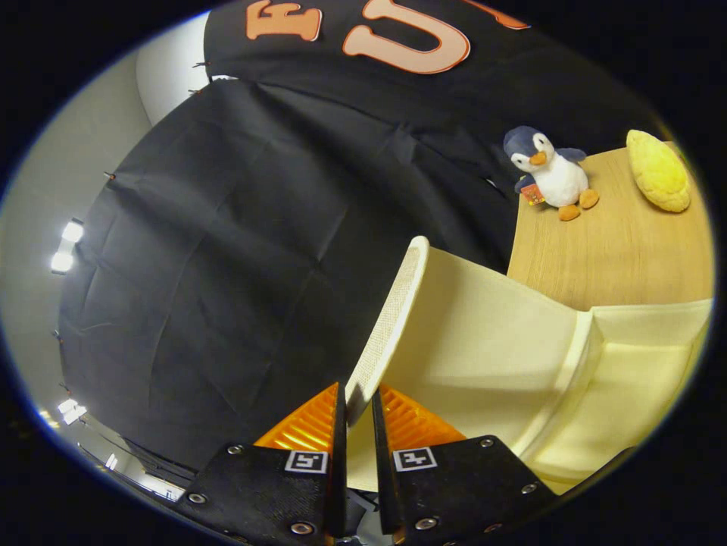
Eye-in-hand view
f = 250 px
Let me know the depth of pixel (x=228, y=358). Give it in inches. 26.0 inches
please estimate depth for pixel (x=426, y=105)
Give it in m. 0.590 meters
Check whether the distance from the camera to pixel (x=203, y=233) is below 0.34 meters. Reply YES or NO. NO
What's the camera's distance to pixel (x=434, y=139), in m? 0.722 meters
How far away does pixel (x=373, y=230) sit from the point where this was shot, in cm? 81.2 centimeters
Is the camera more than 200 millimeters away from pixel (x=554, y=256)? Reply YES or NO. YES
